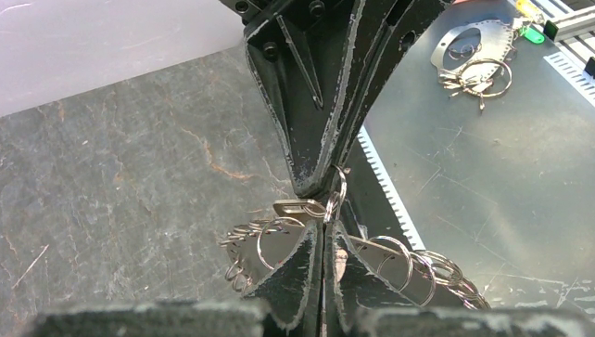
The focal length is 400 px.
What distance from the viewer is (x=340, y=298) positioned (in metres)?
0.08

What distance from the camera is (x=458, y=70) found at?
65.7cm

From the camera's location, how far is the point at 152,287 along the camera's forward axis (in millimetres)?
532

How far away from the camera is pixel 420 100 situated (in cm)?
64.4

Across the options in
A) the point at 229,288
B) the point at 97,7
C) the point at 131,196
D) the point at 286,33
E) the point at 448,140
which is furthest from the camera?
the point at 97,7

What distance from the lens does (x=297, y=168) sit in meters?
0.17

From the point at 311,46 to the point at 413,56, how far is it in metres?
0.59

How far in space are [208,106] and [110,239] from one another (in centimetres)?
27.9

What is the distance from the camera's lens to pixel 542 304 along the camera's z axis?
41.9 centimetres

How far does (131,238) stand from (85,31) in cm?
43.6

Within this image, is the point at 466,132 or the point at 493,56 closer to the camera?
the point at 466,132

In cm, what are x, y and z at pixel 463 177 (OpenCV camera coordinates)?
(23.2, 1.3, 54.0)

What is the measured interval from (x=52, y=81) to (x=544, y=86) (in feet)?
3.00

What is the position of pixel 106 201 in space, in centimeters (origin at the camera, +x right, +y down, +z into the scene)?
(-29.3, 5.2, 63.9)

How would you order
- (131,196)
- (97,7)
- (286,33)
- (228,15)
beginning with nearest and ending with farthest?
(286,33), (131,196), (97,7), (228,15)

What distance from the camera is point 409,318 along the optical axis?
0.107ft

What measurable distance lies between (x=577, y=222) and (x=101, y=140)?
2.454 ft

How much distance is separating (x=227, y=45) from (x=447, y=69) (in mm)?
461

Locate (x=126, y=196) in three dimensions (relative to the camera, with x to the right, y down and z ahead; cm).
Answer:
(-26.2, 4.3, 63.8)

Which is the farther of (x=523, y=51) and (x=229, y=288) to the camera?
(x=523, y=51)

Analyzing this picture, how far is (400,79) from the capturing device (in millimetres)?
683

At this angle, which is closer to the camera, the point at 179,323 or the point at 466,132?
the point at 179,323

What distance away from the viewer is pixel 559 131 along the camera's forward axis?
55.6 cm
